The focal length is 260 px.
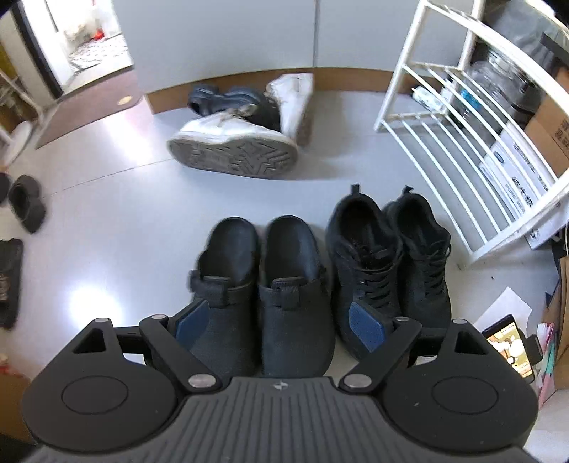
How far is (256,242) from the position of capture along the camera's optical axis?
0.45 meters

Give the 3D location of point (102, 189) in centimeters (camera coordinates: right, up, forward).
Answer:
(-47.3, 13.9, 57.0)

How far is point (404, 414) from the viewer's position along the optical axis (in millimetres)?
42

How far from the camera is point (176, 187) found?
55.7 cm

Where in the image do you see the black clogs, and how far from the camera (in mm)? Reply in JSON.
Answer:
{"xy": [295, 326], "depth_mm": 358}

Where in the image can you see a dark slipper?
(27,203)

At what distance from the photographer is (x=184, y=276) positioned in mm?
469

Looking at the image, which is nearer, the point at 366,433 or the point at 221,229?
the point at 366,433

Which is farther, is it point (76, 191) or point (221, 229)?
point (76, 191)

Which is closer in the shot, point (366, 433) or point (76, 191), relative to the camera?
point (366, 433)

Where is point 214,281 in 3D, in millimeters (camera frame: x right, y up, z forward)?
(-93, -55, 355)

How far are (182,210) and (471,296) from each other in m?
0.63

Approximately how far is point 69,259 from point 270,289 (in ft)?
1.69

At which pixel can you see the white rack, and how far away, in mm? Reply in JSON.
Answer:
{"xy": [459, 171], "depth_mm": 526}

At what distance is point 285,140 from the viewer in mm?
467

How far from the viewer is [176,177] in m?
0.57

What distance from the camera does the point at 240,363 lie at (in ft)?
1.15

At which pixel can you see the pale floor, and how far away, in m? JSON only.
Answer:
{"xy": [117, 221], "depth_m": 0.526}

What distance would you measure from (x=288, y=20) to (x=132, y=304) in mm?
725

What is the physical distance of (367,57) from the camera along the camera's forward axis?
0.58m

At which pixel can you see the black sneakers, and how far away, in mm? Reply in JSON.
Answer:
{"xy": [391, 256], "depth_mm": 357}

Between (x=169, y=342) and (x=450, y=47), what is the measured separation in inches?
36.32
